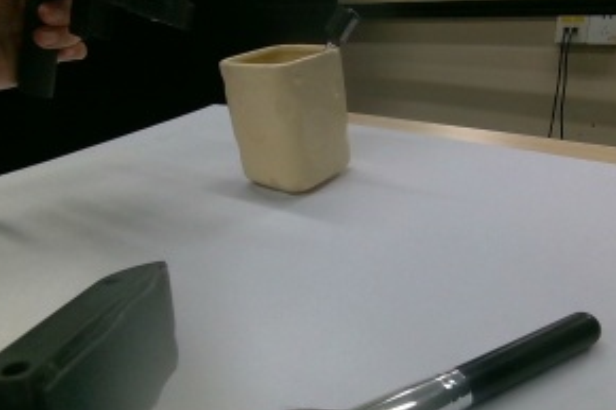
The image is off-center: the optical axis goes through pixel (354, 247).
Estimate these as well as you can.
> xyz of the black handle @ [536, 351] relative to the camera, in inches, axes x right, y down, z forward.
[3.2, 1.8, 8.0]
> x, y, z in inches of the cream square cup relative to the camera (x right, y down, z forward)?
[-2.1, -4.9, 13.5]
